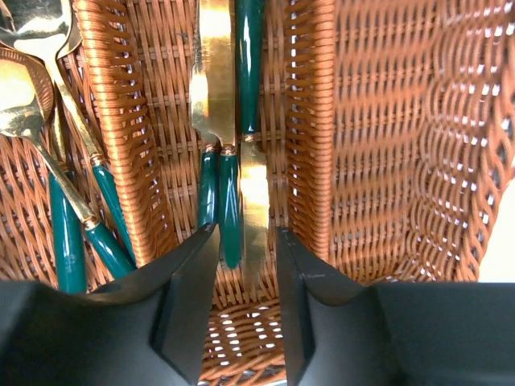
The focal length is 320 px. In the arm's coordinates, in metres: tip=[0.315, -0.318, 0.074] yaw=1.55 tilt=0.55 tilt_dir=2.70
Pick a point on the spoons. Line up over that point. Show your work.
Spoons: pixel (21, 96)
Going straight down, the gripper lands at: (231, 200)
Error right in the image ≈ -0.097 m
Error up in the image ≈ 0.059 m
Image right, in the arm's axes = (cos(yaw), sin(yaw)) = (cos(1.55), sin(1.55)) = (0.021, 1.000)
Image up, in the arm's axes = (-sin(yaw), cos(yaw)) = (-1.000, 0.021)
Move = error right * image right + error up * image up = -0.097 * (0.021, 1.000) + 0.059 * (-1.000, 0.021) = (-0.061, -0.096) m
Target = tip + move = (0.315, -0.318) + (-0.061, -0.096) = (0.254, -0.414) m
Length of the move = sqrt((-0.061)^2 + (-0.096)^2) = 0.114 m
Lined up to begin with (within 0.02 m)? 0.114 >= 0.02, so no
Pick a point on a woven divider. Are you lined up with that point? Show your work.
Woven divider: pixel (121, 121)
Going straight down, the gripper lands at: (231, 200)
Error right in the image ≈ -0.047 m
Error up in the image ≈ 0.052 m
Image right, in the arm's axes = (cos(yaw), sin(yaw)) = (cos(1.55), sin(1.55)) = (0.021, 1.000)
Image up, in the arm's axes = (-sin(yaw), cos(yaw)) = (-1.000, 0.021)
Move = error right * image right + error up * image up = -0.047 * (0.021, 1.000) + 0.052 * (-1.000, 0.021) = (-0.053, -0.046) m
Target = tip + move = (0.315, -0.318) + (-0.053, -0.046) = (0.262, -0.364) m
Length of the move = sqrt((-0.053)^2 + (-0.046)^2) = 0.070 m
Lined up (within 0.02 m)? 0.070 >= 0.02, so no
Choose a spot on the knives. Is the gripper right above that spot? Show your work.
Knives: pixel (216, 81)
Going straight down, the gripper lands at: (231, 200)
Error right in the image ≈ -0.005 m
Error up in the image ≈ 0.065 m
Image right, in the arm's axes = (cos(yaw), sin(yaw)) = (cos(1.55), sin(1.55)) = (0.021, 1.000)
Image up, in the arm's axes = (-sin(yaw), cos(yaw)) = (-1.000, 0.021)
Move = error right * image right + error up * image up = -0.005 * (0.021, 1.000) + 0.065 * (-1.000, 0.021) = (-0.065, -0.004) m
Target = tip + move = (0.315, -0.318) + (-0.065, -0.004) = (0.250, -0.322) m
Length of the move = sqrt((-0.065)^2 + (-0.004)^2) = 0.065 m
Lined up (within 0.02 m)? 0.065 >= 0.02, so no
